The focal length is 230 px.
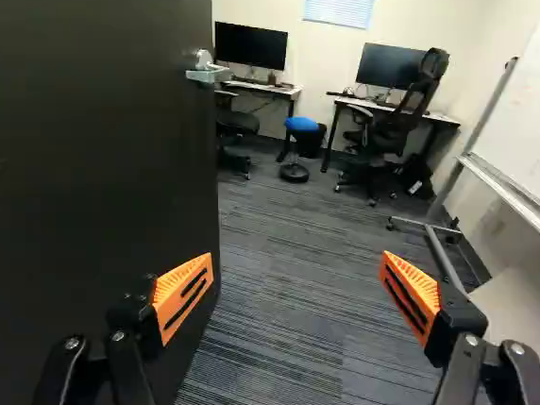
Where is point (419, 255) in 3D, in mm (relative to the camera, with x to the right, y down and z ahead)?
(1085, 384, 1526)

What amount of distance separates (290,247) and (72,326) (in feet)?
4.172

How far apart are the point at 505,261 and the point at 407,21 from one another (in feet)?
7.854

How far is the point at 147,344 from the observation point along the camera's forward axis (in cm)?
11.7

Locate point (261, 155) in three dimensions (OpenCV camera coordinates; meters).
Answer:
(-0.097, -0.601, 2.897)

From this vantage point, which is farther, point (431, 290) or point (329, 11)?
point (329, 11)

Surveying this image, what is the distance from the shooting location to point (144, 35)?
0.375m

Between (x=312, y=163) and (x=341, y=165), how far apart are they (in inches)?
15.71

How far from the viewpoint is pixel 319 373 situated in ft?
2.917

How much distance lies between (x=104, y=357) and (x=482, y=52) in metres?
3.110

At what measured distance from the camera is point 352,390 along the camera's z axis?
840 millimetres

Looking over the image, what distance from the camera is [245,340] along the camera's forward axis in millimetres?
994

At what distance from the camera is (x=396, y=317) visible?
1.112m

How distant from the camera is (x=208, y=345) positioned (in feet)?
3.180

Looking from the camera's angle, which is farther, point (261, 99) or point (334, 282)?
point (261, 99)

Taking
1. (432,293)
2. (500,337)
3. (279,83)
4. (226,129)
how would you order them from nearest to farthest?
1. (432,293)
2. (500,337)
3. (226,129)
4. (279,83)

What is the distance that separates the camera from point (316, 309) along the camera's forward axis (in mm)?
1138

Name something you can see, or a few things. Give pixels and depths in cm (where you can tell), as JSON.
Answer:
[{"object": "metal handle", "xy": [208, 70]}, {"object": "dark door", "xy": [94, 179]}, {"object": "office chair", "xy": [396, 123], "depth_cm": 175.6}, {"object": "blue stool", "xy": [301, 125], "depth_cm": 199.4}]
